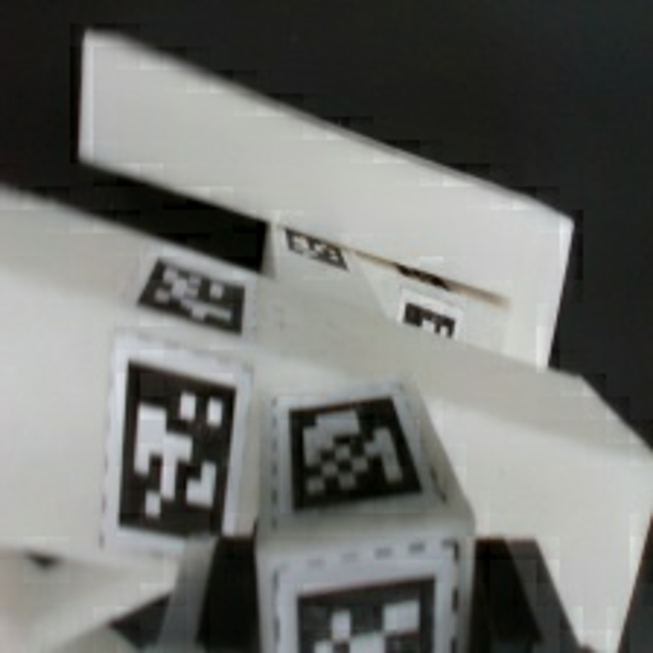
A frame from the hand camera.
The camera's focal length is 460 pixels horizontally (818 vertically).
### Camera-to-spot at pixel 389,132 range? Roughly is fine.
18 centimetres

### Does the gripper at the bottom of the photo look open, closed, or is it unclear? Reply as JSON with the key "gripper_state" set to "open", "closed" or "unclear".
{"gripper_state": "unclear"}

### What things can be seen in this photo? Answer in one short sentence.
There are long white board-like pieces, a white block, and several black-and-white square-patterned markers against a dark background.

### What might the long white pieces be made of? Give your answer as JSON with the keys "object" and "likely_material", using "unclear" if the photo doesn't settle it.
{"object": "long white pieces", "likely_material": "unclear"}

